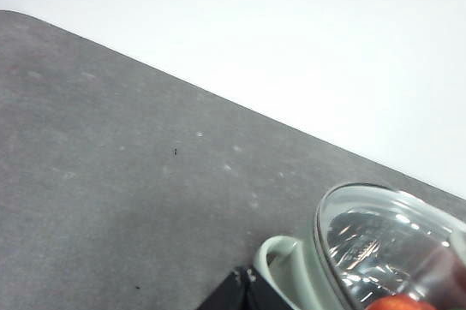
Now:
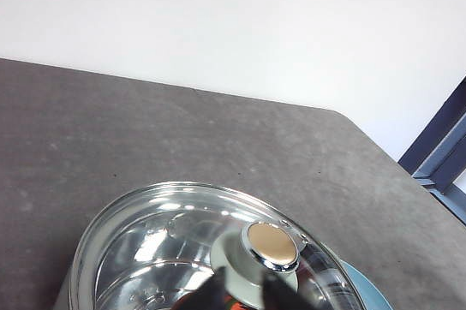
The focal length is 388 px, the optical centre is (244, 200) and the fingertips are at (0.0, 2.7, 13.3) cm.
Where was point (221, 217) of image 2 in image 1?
[438, 249]
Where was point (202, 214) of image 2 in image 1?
[422, 241]
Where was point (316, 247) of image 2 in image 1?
out of view
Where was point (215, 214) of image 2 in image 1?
[434, 243]
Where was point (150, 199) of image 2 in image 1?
[386, 202]
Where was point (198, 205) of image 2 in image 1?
[422, 227]
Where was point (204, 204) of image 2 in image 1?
[429, 230]
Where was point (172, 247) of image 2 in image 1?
[380, 269]
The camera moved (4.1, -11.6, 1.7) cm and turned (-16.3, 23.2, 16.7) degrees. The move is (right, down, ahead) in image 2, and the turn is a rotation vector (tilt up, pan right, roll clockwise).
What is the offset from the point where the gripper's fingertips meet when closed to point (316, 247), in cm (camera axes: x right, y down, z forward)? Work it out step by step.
Match in image 1: out of view, so can't triangulate
Depth ~ 37.5 cm
Right of the camera = (x - centre x) * depth / focal length = (316 - 244) * 37.5 / 388 = 7.0 cm
Down from the camera = (y - centre y) * depth / focal length = (247 - 200) * 37.5 / 388 = 4.5 cm
Offset = (right, down, depth) - fingertips = (7.0, 4.5, 37.5) - (0.0, 2.7, 13.3) = (7.0, 1.8, 24.2) cm
Would the fingertips close on that exact spot? no
